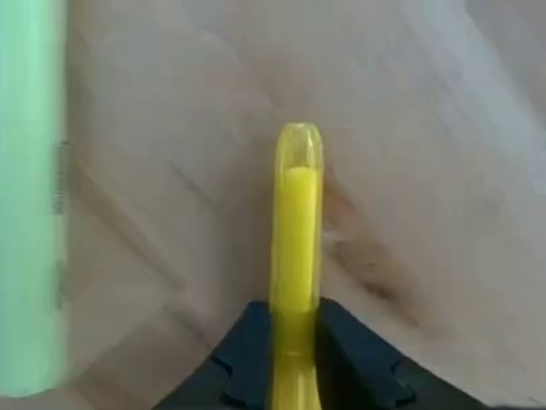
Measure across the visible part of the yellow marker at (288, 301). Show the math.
Actual span ≈ 1.0 cm
Edge pixels: (270, 301), (317, 301)
Span in pixels = 317 - 270 = 47 px
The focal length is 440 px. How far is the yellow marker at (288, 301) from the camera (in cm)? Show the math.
Distance = focal length * actual span / span in pixels = 440 * 1.0 / 47 = 9.4 cm
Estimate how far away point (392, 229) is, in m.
0.11
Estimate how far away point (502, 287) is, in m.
0.12
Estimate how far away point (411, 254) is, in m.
0.11
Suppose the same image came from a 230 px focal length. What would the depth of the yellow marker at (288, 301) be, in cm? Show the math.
Distance = focal length * actual span / span in pixels = 230 * 1.0 / 47 = 4.9 cm
